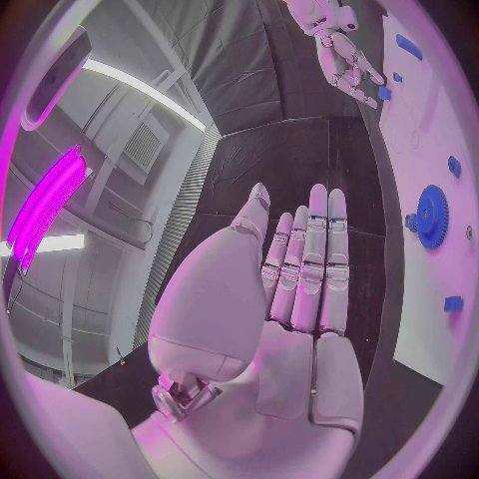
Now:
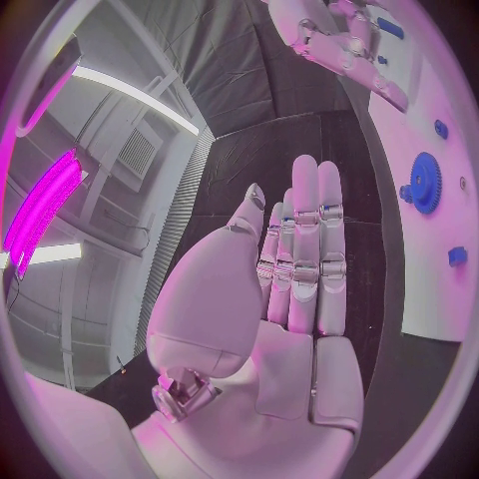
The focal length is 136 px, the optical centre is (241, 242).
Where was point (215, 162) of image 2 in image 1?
[220, 160]
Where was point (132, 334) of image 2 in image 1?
[132, 326]
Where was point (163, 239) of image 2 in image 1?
[166, 234]
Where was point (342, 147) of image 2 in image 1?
[350, 154]
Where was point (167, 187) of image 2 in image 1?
[172, 181]
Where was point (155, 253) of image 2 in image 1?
[157, 248]
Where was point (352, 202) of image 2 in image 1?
[357, 211]
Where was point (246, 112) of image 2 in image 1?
[254, 111]
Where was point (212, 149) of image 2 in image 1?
[218, 146]
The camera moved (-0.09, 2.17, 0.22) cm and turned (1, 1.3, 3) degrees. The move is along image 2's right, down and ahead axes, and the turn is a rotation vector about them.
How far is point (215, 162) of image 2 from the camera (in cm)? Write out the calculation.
Same point in image 1: (220, 160)
Lens distortion: too large to triangulate
Depth by eye ≈ 129.9 cm
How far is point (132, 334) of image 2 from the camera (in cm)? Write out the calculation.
Same point in image 1: (132, 326)
Lens distortion: too large to triangulate
Depth by eye ≈ 116.5 cm
